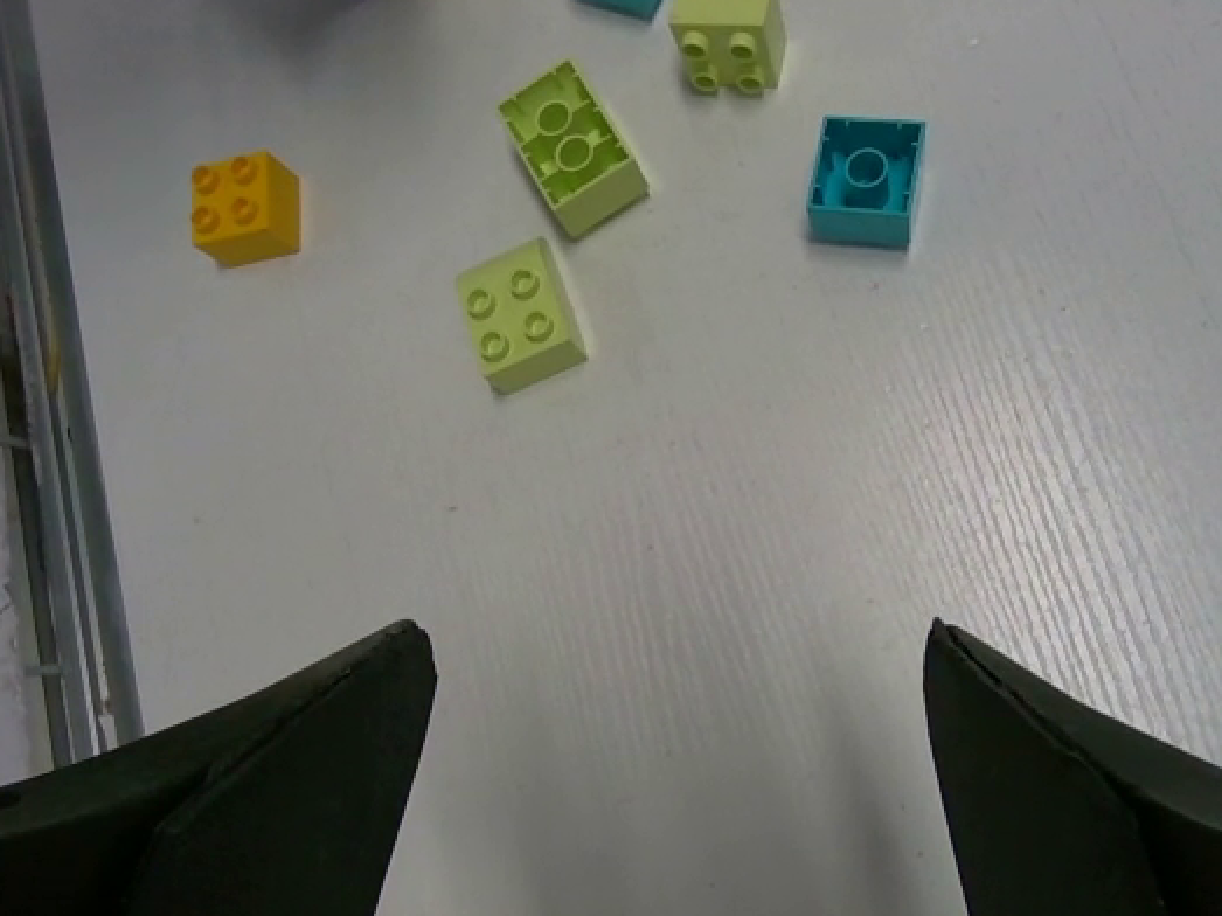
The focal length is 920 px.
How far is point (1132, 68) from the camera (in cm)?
28.8
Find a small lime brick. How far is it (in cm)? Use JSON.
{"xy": [730, 29], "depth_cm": 28.7}
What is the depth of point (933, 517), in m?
0.28
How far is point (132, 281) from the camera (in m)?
0.36
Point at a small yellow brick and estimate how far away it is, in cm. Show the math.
Pixel: (244, 206)
Endpoints: (245, 155), (245, 265)
Size in the image = 265 − 155 = 110 px
Real size ≈ 3.9 cm
Depth = focal length × real size / size in the image = 920 × 3.9 / 110 = 32.6 cm
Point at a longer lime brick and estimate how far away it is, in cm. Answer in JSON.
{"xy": [578, 150], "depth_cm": 30.7}
